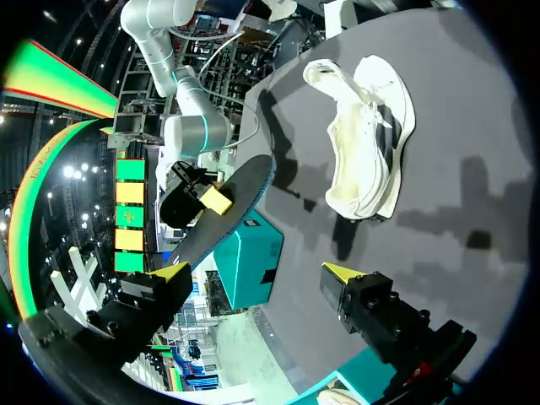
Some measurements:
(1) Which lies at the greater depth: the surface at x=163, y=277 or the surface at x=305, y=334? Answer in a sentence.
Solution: Of the surface at x=163, y=277 and the surface at x=305, y=334, the one farther from the camera is the surface at x=305, y=334.
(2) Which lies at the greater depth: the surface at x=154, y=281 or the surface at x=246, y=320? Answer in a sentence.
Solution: Of the surface at x=154, y=281 and the surface at x=246, y=320, the one farther from the camera is the surface at x=246, y=320.
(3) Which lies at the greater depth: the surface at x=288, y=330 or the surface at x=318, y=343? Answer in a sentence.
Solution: Of the surface at x=288, y=330 and the surface at x=318, y=343, the one farther from the camera is the surface at x=288, y=330.
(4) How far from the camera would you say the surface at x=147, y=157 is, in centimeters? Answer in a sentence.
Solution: The scene depth at the surface at x=147, y=157 is 538.3 cm.
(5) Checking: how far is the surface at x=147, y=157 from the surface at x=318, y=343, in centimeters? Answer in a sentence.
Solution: Measured in 3D, the distance from the surface at x=147, y=157 to the surface at x=318, y=343 is 698.6 cm.
